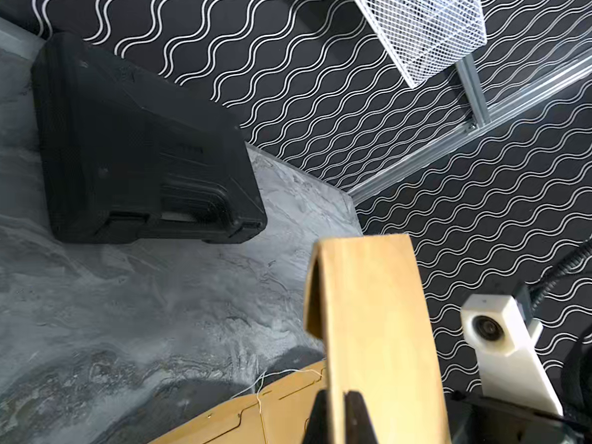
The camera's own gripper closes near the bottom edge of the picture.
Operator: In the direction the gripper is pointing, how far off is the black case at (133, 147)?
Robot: 25.9 cm.
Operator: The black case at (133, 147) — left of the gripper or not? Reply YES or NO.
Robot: YES.
